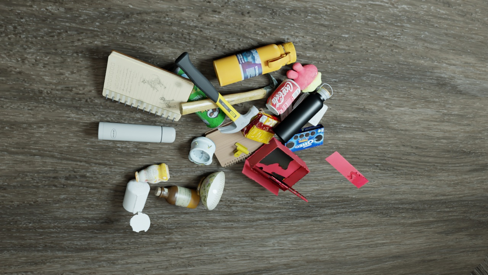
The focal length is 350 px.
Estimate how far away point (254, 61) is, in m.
0.96
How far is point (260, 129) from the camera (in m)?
1.12
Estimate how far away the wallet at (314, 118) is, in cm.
119.0
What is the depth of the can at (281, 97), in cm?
107.8
